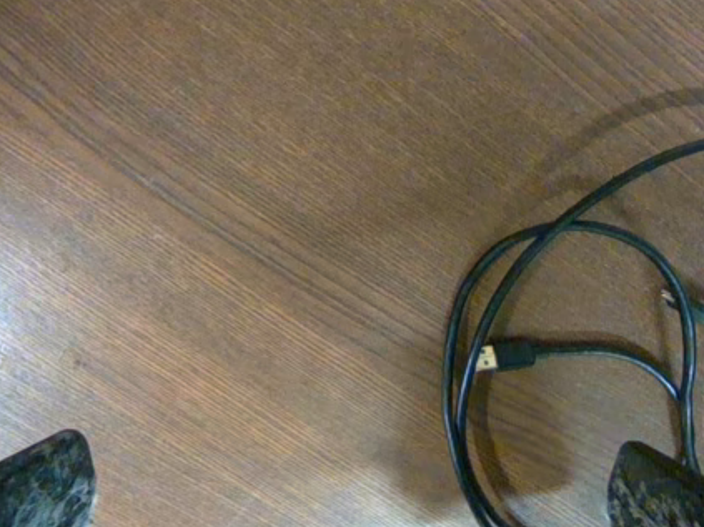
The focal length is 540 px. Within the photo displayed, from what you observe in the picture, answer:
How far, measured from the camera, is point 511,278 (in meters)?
0.279

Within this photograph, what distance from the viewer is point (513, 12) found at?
26.9 centimetres

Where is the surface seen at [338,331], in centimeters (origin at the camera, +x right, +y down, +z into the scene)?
(-0.7, 3.6, 28.4)

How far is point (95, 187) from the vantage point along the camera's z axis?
27.4 centimetres

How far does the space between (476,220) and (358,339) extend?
8.8 centimetres

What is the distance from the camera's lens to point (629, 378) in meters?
0.290

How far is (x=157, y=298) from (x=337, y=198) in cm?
10.6

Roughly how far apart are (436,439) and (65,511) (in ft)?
0.763

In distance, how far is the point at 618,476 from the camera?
3.69 inches

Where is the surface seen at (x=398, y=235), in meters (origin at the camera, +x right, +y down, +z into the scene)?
(0.024, -0.014, 0.279)

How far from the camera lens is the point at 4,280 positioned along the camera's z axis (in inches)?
10.94

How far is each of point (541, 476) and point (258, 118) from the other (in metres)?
0.245

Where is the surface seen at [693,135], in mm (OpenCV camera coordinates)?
(178, -67, 277)

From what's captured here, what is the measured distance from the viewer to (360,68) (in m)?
0.270

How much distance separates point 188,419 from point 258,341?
5.7cm

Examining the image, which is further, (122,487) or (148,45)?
(122,487)

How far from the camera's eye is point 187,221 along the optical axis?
277 millimetres

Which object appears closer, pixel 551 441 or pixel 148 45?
pixel 148 45

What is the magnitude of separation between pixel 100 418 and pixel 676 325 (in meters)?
0.314

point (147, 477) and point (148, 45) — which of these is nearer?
point (148, 45)

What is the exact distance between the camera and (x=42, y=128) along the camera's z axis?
0.271 m
